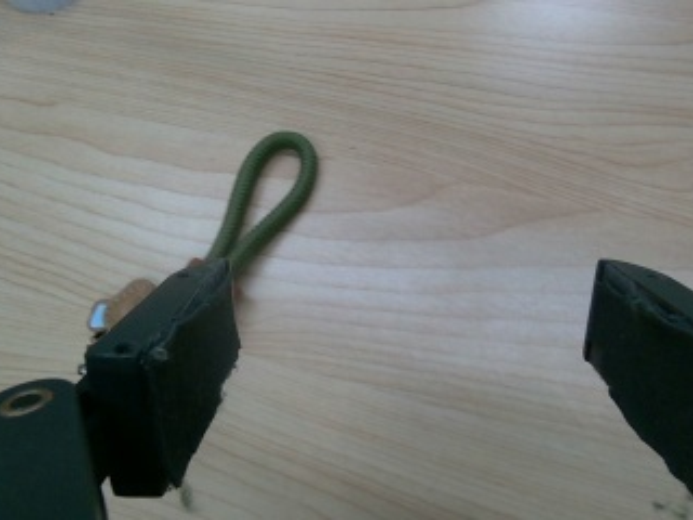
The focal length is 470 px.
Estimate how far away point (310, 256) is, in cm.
18.4
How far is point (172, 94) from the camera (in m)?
0.215
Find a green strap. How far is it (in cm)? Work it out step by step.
Location: (224, 245)
Opposite edges: (234, 187), (294, 217)
Span in pixels = sqrt((294 - 234)**2 + (217 - 187)**2) = 67 px
Real span ~ 2.7 cm
Depth = focal length * real span / span in pixels = 470 * 2.7 / 67 = 18.9 cm
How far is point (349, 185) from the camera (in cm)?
19.2
